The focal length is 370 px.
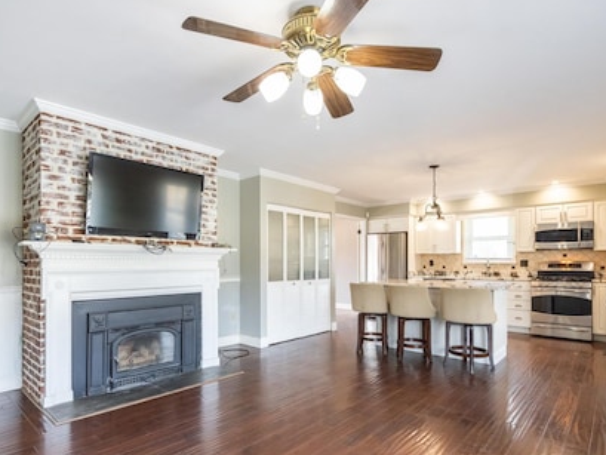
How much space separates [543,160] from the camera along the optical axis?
5.18 m

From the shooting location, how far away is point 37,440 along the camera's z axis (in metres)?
2.56

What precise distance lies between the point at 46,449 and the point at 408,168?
17.0 feet

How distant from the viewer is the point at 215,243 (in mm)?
4598

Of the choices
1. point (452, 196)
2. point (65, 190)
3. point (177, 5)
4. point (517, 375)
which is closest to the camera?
point (177, 5)

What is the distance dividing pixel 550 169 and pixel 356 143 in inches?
129

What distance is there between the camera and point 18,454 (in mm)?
2385

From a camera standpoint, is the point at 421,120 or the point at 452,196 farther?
the point at 452,196

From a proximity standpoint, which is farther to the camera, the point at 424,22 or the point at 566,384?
the point at 566,384

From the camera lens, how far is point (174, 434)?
267 centimetres

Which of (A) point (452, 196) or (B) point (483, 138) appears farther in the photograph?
(A) point (452, 196)

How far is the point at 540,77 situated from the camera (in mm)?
2922

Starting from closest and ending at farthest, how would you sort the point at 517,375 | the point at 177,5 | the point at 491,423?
the point at 177,5 < the point at 491,423 < the point at 517,375

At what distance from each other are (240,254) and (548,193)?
5.58 metres

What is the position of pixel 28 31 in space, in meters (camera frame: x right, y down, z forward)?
(-1.68, -1.19, 2.37)

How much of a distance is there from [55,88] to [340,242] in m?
7.99

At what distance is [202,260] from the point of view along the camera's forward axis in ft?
14.4

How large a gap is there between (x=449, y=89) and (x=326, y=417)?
9.33ft

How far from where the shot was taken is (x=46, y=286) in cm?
324

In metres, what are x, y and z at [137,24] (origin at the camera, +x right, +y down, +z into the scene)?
(-0.99, -1.19, 2.30)

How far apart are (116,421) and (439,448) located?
2.49 meters

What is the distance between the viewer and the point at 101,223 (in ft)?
11.7

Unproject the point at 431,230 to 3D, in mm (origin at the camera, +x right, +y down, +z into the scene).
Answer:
(2723, 98, 7936)
